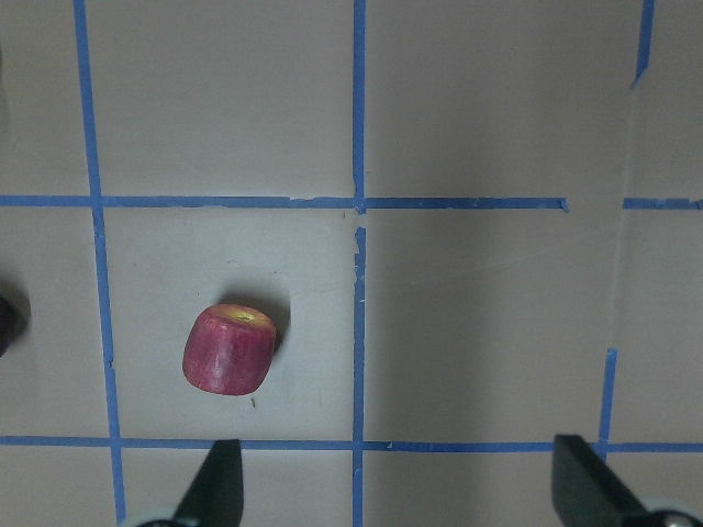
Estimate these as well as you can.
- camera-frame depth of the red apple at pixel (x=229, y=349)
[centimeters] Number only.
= 41.4
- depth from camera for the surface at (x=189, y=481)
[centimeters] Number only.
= 51.1
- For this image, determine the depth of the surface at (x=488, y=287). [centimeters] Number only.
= 47.0
